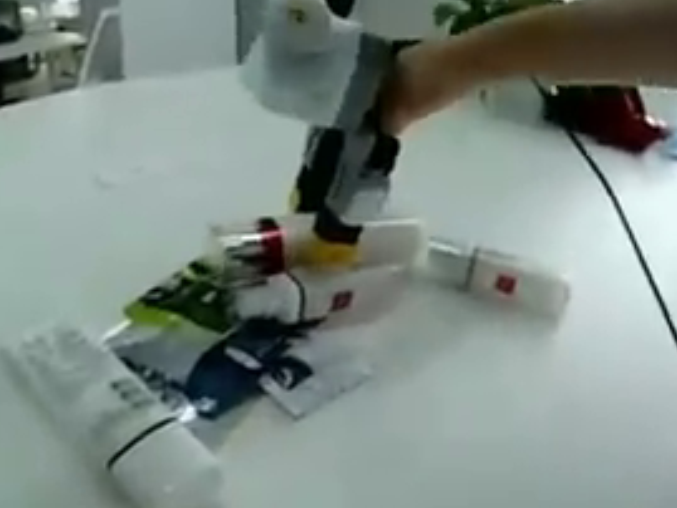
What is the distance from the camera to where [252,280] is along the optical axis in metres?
0.347

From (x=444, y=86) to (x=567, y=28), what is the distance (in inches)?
3.48

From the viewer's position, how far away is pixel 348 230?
0.356 m

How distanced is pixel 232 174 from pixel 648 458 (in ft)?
1.586

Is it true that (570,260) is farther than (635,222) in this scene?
No

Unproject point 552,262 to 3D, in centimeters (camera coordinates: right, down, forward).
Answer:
(20.8, 0.1, 48.9)

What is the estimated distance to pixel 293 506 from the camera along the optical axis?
0.747 feet

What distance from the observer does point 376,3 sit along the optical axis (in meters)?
2.938

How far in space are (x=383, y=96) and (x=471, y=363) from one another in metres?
0.176

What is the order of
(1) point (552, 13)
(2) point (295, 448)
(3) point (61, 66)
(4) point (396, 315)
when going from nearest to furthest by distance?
(2) point (295, 448) → (1) point (552, 13) → (4) point (396, 315) → (3) point (61, 66)

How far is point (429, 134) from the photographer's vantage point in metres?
0.820

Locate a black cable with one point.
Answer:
(655, 295)

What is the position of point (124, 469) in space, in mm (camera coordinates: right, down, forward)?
(-92, 93, 205)

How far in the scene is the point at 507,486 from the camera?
252 millimetres

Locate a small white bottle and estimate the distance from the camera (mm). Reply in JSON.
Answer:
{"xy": [504, 280], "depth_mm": 401}

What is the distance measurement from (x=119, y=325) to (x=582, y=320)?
35.4 cm

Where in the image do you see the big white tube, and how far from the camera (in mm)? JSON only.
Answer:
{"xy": [129, 423], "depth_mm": 221}

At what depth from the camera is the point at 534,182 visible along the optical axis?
2.279 feet

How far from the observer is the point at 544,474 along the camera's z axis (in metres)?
0.262
